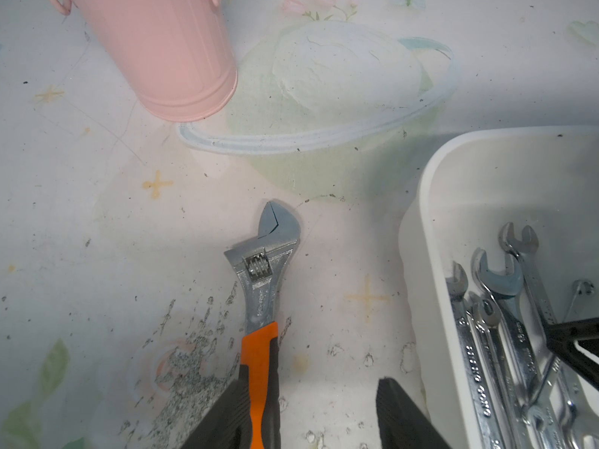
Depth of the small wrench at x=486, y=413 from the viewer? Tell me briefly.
Close to 165 millimeters.
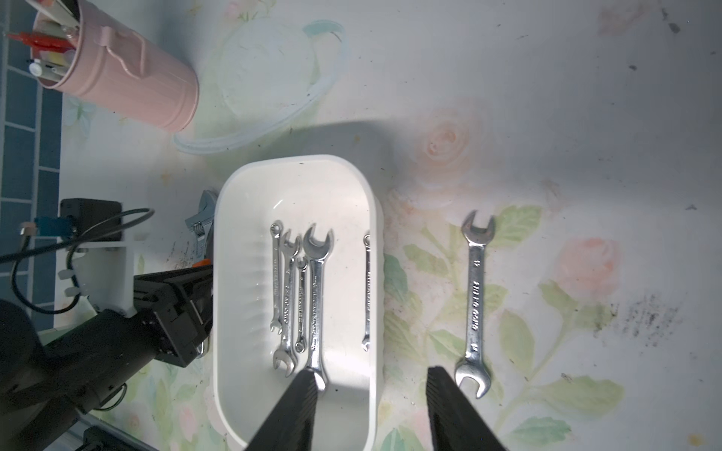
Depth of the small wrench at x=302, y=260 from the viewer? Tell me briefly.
Close to 290 millimeters.
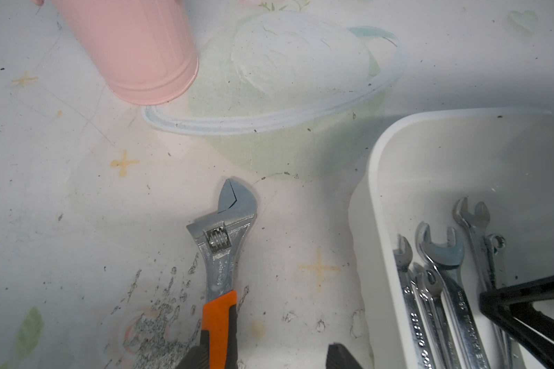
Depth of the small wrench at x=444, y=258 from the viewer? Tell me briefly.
Close to 188 millimeters.
